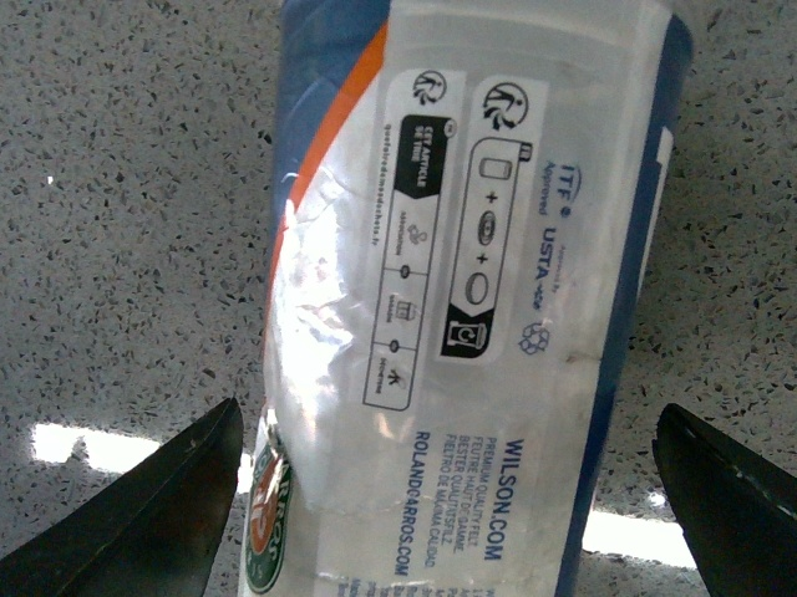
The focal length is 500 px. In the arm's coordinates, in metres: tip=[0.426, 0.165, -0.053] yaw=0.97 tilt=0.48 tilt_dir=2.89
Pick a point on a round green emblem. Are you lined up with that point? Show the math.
Round green emblem: at (262, 547)
Going straight down, the gripper lands at: (437, 415)
Gap right in the picture ≈ -0.028 m
Gap up in the picture ≈ -0.019 m
Picture right, in the arm's axes = (cos(yaw), sin(yaw)) = (cos(0.97), sin(0.97)) = (0.565, 0.825)
Picture up, in the arm's axes = (-sin(yaw), cos(yaw)) = (-0.825, 0.565)
Move = gap right · picture right + gap up · picture up = -0.028 · (0.565, 0.825) + (-0.019) · (-0.825, 0.565) = (0.000, -0.034) m
Goal = tip + move = (0.426, 0.165) + (0.000, -0.034) = (0.426, 0.131) m
Length of the move = √(0.000² + (-0.034)²) = 0.034 m
Lined up (within 0.02 m)? 0.034 ≥ 0.02, so no
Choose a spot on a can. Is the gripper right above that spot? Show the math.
Can: at (475, 311)
Going straight down, the gripper lands at: (437, 415)
Gap right in the picture ≈ 0.007 m
Gap up in the picture ≈ 0.024 m
Picture right, in the arm's axes = (cos(yaw), sin(yaw)) = (cos(0.97), sin(0.97)) = (0.565, 0.825)
Picture up, in the arm's axes = (-sin(yaw), cos(yaw)) = (-0.825, 0.565)
Move = gap right · picture right + gap up · picture up = 0.007 · (0.565, 0.825) + 0.024 · (-0.825, 0.565) = (-0.016, 0.019) m
Goal = tip + move = (0.426, 0.165) + (-0.016, 0.019) = (0.410, 0.184) m
Length of the move = √((-0.016)² + 0.019²) = 0.025 m
Lined up (within 0.02 m)? 0.025 ≥ 0.02, so no
